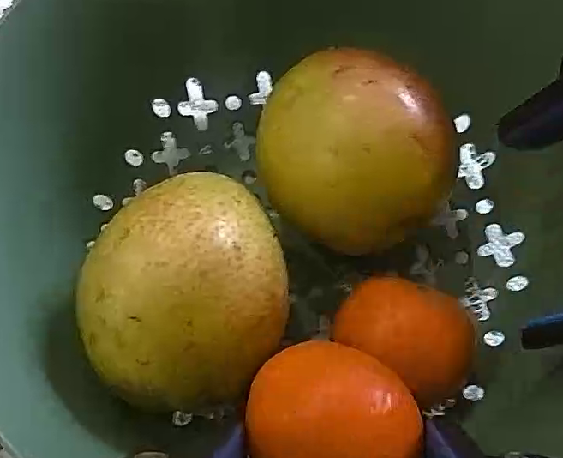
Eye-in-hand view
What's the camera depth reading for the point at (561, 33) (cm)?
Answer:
~17.5 centimeters
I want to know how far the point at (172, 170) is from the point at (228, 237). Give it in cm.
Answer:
~8.0 centimeters
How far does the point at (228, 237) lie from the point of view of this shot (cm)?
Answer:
~16.4 centimeters
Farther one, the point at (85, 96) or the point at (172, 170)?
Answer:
the point at (172, 170)
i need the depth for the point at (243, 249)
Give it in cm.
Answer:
~16.5 centimeters
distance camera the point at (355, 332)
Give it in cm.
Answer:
~17.9 centimeters
